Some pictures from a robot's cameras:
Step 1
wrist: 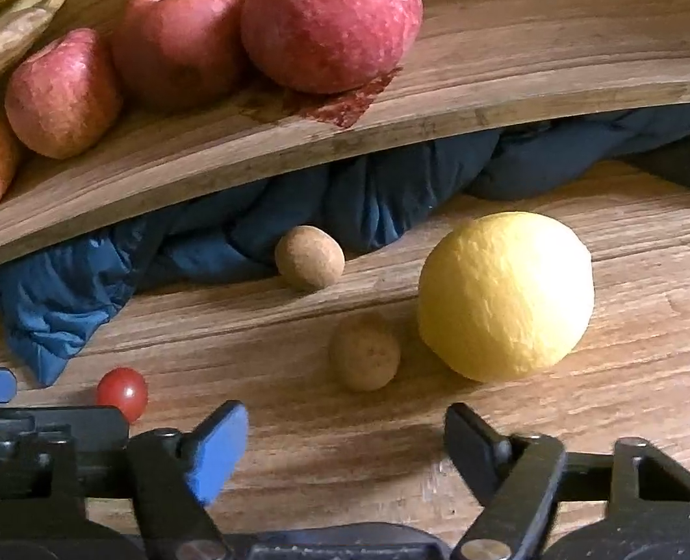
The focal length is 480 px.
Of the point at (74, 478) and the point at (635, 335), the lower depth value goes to the point at (74, 478).
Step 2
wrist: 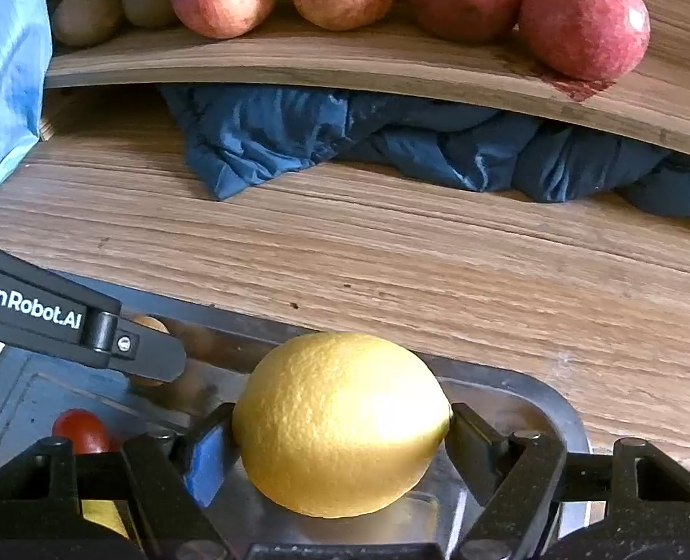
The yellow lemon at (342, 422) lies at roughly 11 cm from the camera.
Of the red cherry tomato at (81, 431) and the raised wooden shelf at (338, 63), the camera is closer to the red cherry tomato.
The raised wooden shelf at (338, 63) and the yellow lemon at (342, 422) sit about 19 cm from each other.
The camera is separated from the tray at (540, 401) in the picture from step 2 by 17 cm.
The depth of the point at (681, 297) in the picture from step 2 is 21 cm.
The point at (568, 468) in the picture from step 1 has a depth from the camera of 8 cm.
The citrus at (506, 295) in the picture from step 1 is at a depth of 14 cm.
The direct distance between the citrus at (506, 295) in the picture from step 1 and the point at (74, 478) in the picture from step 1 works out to 12 cm.
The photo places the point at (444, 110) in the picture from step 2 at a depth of 24 cm.
